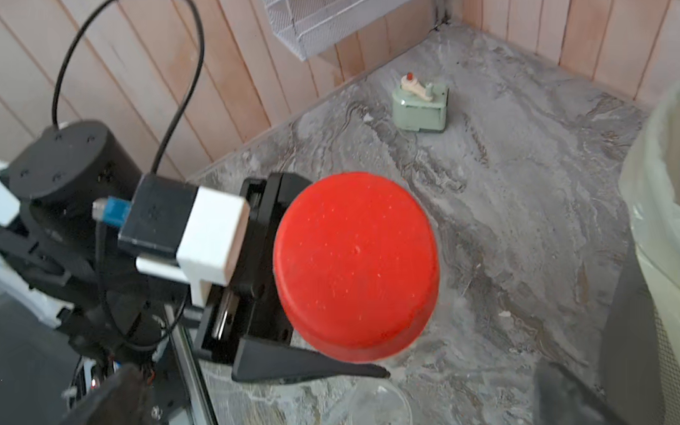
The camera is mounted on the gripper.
The surface at [286, 78] and the red lid at [356, 257]: which is further from the camera?
[1] the red lid at [356, 257]
[2] the surface at [286, 78]
2
Is the surface at [241, 295] nearer the camera than the surface at [601, 335], or is it the reverse?
[1] the surface at [601, 335]
[2] the surface at [241, 295]
2
Which object lies further away from the lens, the surface at [634, 213] or the surface at [429, 264]?
[1] the surface at [634, 213]
[2] the surface at [429, 264]
1
Give me the direct distance from the surface at [601, 335] to the red lid at [356, 257].
[1] 21.0 cm
[2] 42.1 cm
2
Depth to the surface at [495, 9], please.
[1] 77.0 cm
[2] 152.2 cm
1
So how far away from us is the surface at [365, 182] in this picture?
[1] 53.6 cm
[2] 29.8 cm
[3] 16.6 cm
3
